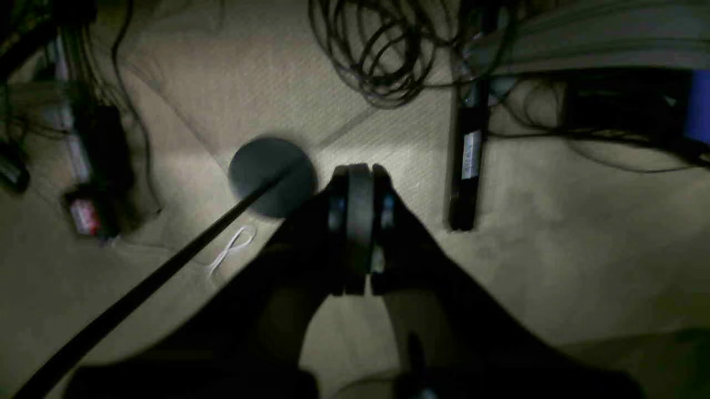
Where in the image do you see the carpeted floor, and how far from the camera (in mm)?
[582, 266], 360 mm

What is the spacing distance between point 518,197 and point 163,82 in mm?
403

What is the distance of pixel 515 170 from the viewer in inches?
12.75

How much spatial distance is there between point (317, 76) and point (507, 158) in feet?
0.709

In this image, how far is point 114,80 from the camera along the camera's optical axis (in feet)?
1.039

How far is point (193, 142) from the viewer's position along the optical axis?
1.110ft

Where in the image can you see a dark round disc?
(264, 171)

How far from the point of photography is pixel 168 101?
32.3 centimetres

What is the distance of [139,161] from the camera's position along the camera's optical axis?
0.349 metres

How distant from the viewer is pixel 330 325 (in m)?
0.392

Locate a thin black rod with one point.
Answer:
(170, 265)

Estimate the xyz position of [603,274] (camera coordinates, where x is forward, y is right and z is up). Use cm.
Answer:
(36.1, 29.3, -8.7)

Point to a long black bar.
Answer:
(468,160)

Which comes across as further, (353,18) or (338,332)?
(338,332)

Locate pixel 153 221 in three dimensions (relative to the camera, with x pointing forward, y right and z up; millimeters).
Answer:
(378, -261, -23)

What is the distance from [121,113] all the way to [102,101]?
0.023m

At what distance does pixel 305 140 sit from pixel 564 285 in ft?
1.172

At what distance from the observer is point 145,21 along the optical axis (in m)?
0.294

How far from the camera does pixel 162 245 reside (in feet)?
1.279
